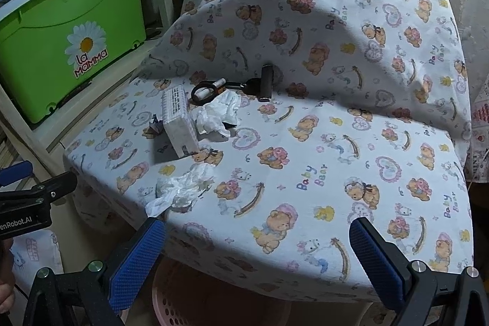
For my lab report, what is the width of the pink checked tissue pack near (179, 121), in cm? Around 2.9 cm, I'd say.
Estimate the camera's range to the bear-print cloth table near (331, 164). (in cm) 22.4 cm from the camera.
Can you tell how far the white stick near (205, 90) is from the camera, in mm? The depth is 313 mm.
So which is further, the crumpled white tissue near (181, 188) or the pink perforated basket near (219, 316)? The pink perforated basket.
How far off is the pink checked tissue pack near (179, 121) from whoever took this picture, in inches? It's roughly 8.2 in from the lens.
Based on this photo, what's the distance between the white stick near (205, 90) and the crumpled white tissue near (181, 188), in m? That's roughly 0.168 m.
